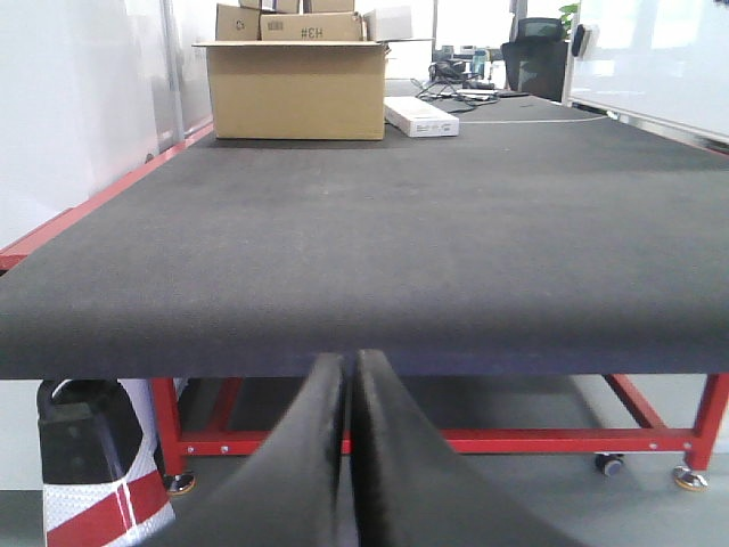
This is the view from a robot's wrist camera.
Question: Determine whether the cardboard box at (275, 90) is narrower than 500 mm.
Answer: yes

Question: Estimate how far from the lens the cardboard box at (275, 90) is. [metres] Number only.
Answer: 1.446

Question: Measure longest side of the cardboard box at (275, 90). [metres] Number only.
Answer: 0.442

